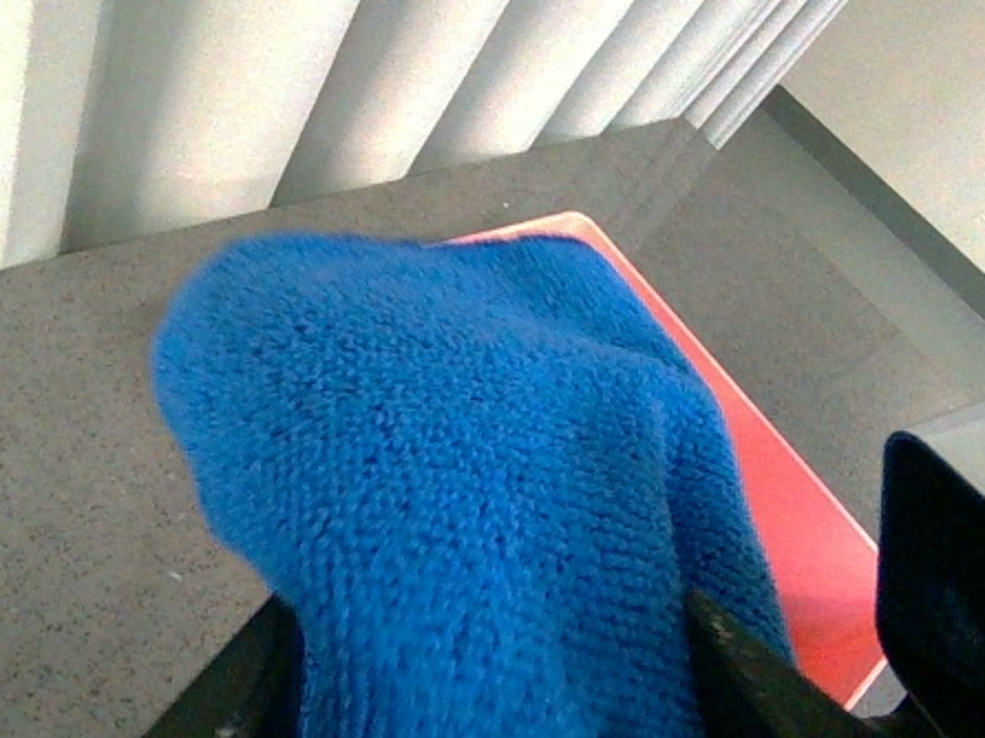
Tell me the horizontal and vertical moves to align the end effector with the towel @ (453, 445). left: 0.1 inches and up: 0.8 inches
Estimate how much forward motion is left before the fingertips draw even with the towel @ (453, 445). around 0.3 inches
